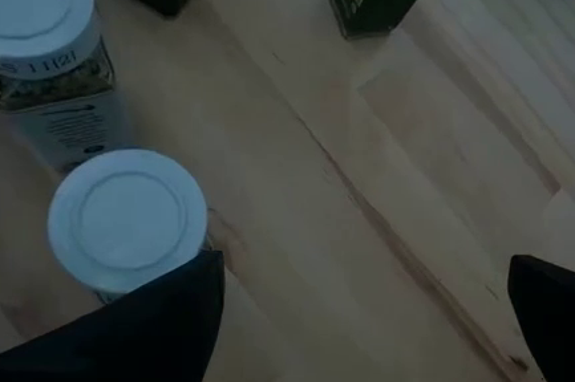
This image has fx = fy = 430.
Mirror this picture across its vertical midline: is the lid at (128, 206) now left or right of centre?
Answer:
right
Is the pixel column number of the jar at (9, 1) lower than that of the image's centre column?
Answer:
yes
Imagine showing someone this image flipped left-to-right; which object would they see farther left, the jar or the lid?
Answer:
the lid
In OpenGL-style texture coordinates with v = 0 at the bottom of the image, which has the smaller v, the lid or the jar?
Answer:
the lid
